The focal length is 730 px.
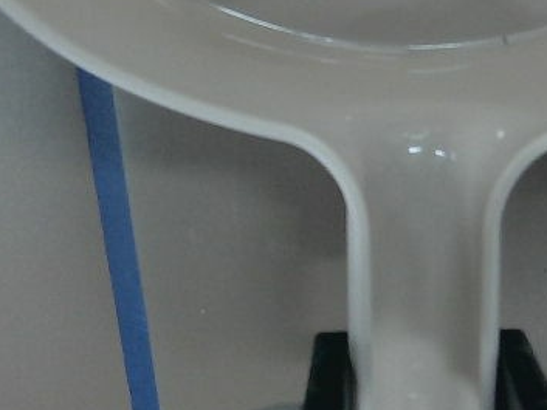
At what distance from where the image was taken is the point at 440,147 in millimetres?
146

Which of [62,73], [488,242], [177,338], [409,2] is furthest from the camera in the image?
[177,338]

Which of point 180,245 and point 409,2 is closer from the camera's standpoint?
point 409,2

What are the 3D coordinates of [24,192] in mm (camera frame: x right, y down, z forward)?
(-78, -4, 241)

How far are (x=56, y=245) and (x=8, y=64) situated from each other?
0.194ft

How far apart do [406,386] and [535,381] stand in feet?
0.097

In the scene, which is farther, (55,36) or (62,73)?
(62,73)

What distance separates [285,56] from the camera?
18.6cm

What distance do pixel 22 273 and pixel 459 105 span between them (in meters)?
0.165

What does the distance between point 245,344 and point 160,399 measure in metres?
0.039

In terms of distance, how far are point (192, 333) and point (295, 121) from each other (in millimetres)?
127

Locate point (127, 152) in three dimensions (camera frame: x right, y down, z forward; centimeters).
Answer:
(-4.4, -1.6, 23.2)

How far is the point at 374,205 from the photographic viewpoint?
5.74 inches

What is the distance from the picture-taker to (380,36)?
19.3cm

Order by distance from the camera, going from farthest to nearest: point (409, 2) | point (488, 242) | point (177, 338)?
point (177, 338) → point (409, 2) → point (488, 242)

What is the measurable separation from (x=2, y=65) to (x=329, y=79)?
10.9 cm

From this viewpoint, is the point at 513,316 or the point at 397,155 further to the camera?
the point at 513,316

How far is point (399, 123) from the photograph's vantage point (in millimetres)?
148

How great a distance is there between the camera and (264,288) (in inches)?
9.56

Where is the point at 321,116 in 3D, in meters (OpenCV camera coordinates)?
(0.010, -0.018, 0.148)

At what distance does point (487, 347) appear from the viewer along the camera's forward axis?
14.2 centimetres

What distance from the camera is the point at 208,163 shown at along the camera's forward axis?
0.229 metres

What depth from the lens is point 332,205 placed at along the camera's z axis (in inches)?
9.01
